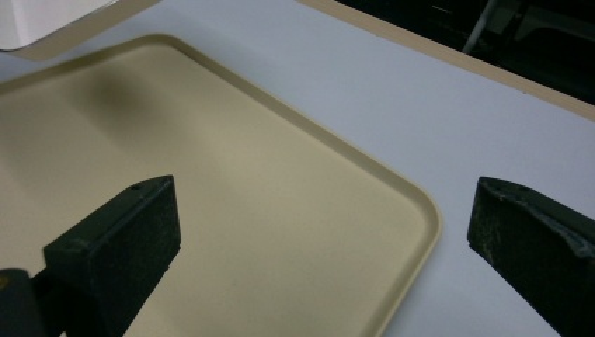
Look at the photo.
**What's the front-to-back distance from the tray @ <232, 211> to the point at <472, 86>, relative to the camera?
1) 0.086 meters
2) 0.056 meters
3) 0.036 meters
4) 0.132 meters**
4

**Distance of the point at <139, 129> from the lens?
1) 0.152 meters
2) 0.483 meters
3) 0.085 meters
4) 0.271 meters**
4

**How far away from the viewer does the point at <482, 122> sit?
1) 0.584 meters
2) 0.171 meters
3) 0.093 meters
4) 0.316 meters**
4

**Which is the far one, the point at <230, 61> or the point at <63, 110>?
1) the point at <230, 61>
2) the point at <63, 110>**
1

